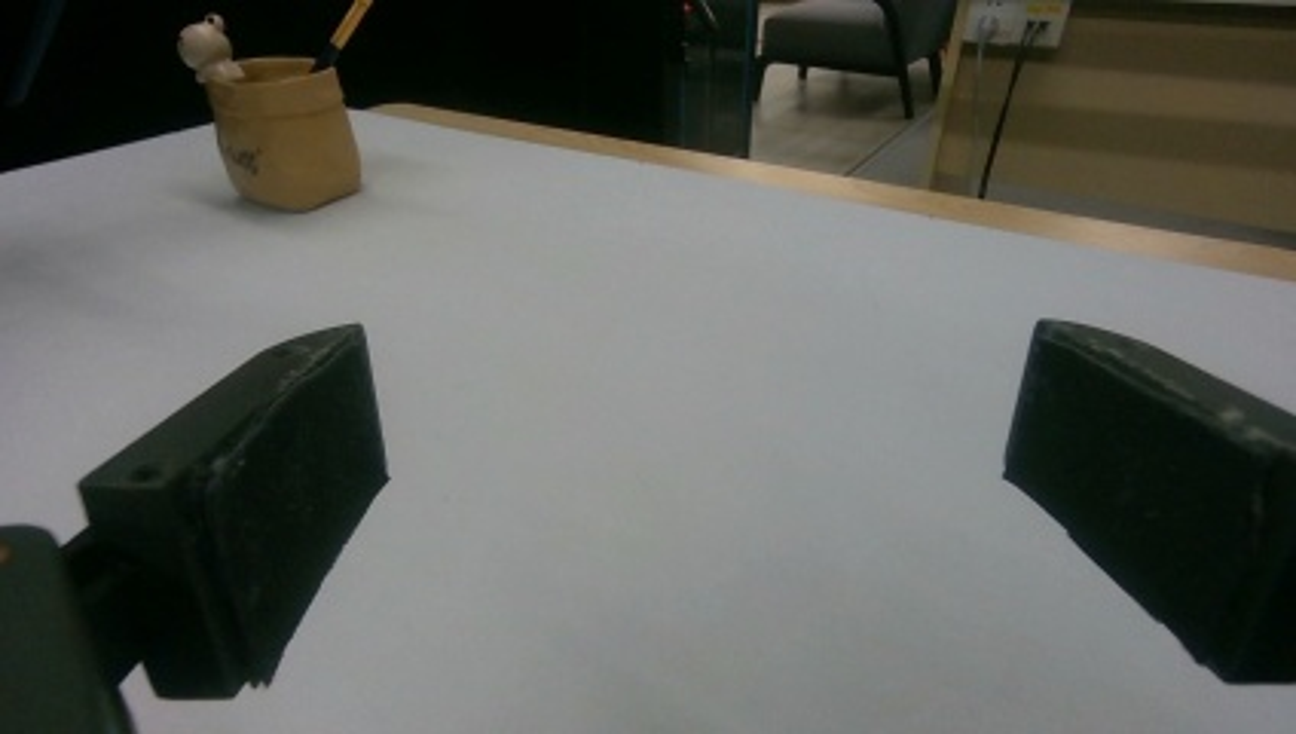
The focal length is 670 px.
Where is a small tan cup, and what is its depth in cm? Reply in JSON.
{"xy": [285, 139], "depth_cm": 39.0}
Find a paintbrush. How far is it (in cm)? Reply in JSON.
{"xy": [325, 59], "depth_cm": 39.9}
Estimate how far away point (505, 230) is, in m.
0.386
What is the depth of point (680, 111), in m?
1.675
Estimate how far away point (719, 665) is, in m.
0.161
